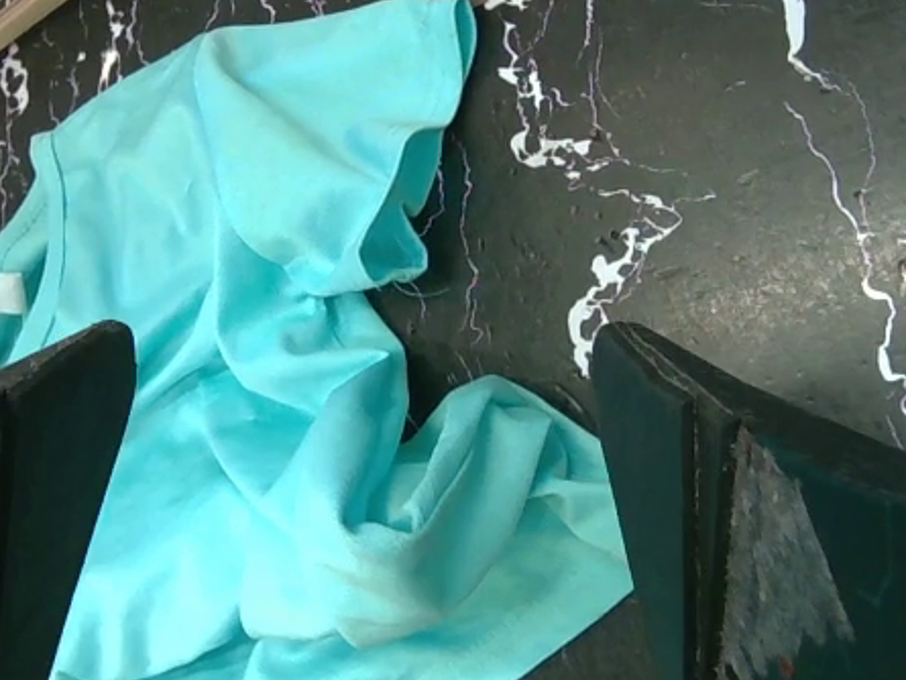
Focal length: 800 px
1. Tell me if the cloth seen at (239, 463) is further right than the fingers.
no
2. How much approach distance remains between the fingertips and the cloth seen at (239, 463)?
Estimated 1.9 inches.
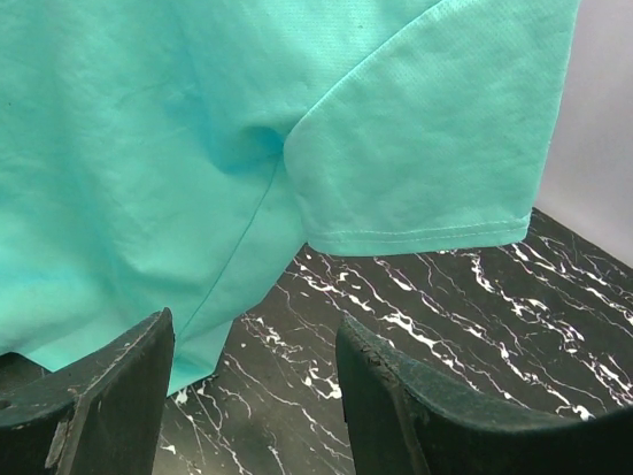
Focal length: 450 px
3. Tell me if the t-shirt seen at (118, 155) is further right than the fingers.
no
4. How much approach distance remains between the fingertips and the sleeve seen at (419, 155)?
Estimated 3.9 inches.
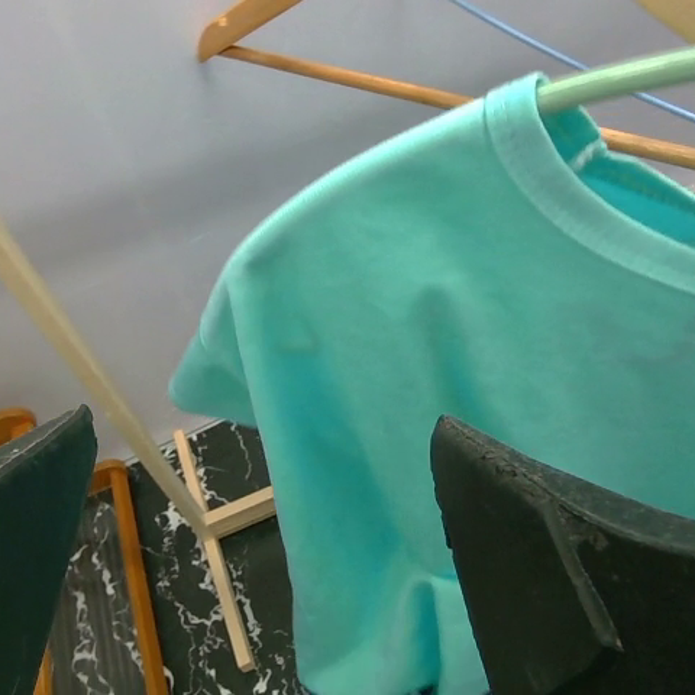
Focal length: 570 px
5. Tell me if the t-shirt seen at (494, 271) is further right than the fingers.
yes
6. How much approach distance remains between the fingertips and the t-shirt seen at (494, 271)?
Estimated 3.0 inches.
